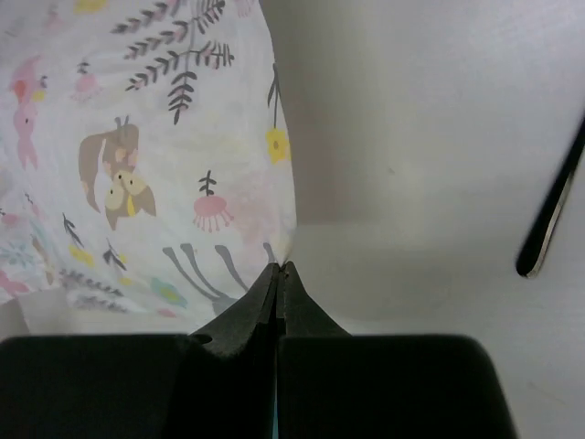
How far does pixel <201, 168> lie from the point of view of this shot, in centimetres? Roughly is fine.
15 cm
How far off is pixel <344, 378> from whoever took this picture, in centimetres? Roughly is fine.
3 cm
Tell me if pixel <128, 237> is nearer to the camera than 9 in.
yes
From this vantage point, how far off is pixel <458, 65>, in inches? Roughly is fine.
7 in
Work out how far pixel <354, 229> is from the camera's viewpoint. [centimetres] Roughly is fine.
24 cm
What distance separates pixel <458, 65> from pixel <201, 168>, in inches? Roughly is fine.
5 in
